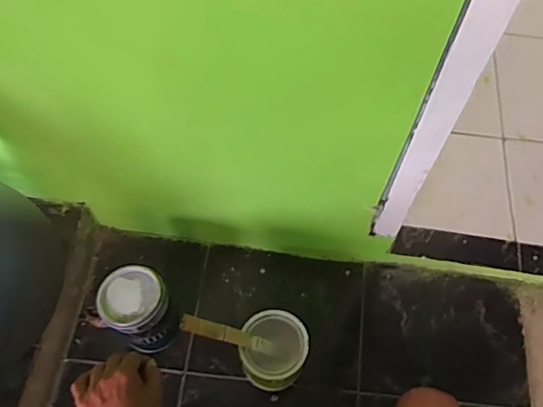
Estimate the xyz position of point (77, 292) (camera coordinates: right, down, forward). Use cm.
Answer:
(-34.8, 16.0, 94.3)

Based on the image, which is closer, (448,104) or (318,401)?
(448,104)

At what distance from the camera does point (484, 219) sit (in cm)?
100.8

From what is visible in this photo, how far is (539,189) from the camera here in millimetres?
1042

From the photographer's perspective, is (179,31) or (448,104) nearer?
(448,104)

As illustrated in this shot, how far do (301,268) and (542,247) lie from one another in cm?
46.8

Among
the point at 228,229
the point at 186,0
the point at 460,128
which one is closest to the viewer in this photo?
the point at 186,0

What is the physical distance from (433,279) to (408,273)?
0.047 m

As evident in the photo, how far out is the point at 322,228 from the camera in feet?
2.957

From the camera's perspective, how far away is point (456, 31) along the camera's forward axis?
509mm

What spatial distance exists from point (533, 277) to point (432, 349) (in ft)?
0.812

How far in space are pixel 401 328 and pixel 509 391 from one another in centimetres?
21.0

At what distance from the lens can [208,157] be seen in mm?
856

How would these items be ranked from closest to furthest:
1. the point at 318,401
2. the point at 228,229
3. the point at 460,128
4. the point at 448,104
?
the point at 448,104, the point at 318,401, the point at 228,229, the point at 460,128

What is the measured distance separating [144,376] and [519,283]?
0.710 meters

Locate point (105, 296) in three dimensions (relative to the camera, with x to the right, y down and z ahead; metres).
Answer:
(-0.256, 0.144, 0.810)

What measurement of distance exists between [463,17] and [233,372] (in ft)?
2.240

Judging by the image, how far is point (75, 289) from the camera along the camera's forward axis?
935mm

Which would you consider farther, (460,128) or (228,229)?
(460,128)

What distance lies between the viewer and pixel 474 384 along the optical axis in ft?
2.894

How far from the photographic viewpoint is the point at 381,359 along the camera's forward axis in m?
0.904

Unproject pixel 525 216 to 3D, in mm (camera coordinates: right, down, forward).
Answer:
(506, 26, 1012)

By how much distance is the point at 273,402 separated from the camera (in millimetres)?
876
